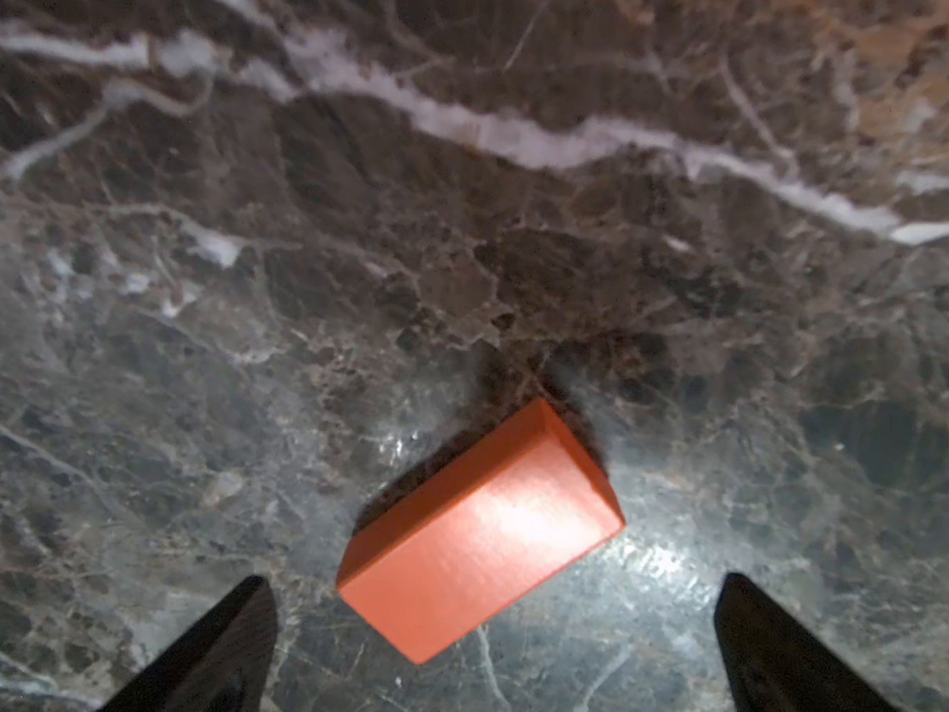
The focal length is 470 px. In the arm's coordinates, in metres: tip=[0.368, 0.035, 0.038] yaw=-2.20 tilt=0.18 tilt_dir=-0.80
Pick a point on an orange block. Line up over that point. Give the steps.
Orange block: pixel (518, 507)
Where the gripper would land: (488, 565)
Offset right in the picture ≈ 0.007 m
Offset up in the picture ≈ 0.015 m
Picture right, in the arm's axes = (cos(yaw), sin(yaw)) = (cos(-2.20), sin(-2.20)) = (-0.589, -0.808)
Picture up, in the arm's axes = (-sin(yaw), cos(yaw)) = (0.808, -0.589)
Move = offset right × picture right + offset up × picture up = 0.007 × (-0.589, -0.808) + 0.015 × (0.808, -0.589) = (0.008, -0.014) m
Target = tip + move = (0.368, 0.035) + (0.008, -0.014) = (0.376, 0.021) m
Length of the move = √(0.008² + (-0.014)²) = 0.016 m
Lined up before moving (within 0.02 m)? 0.016 < 0.02, so yes
